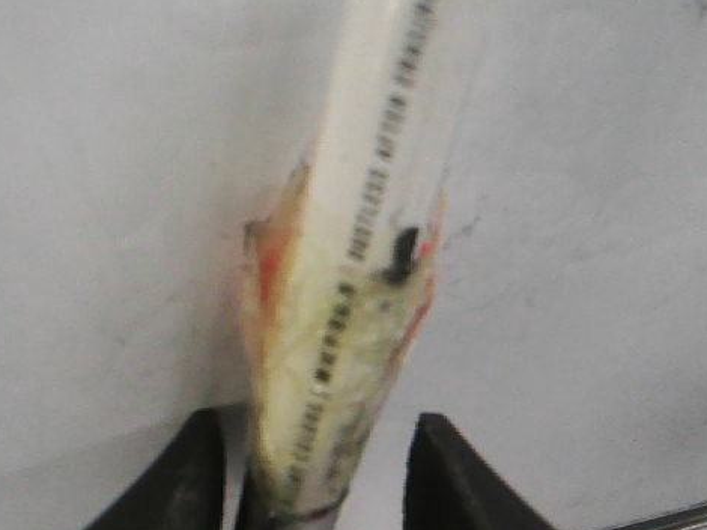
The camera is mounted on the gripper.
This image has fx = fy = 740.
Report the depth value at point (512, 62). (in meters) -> 0.105 meters
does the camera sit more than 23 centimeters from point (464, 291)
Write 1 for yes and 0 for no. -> 0
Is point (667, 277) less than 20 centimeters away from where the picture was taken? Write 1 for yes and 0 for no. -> 1
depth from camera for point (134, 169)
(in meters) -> 0.092 meters
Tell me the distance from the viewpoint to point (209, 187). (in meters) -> 0.098 meters
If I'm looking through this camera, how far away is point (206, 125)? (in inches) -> 3.6 inches
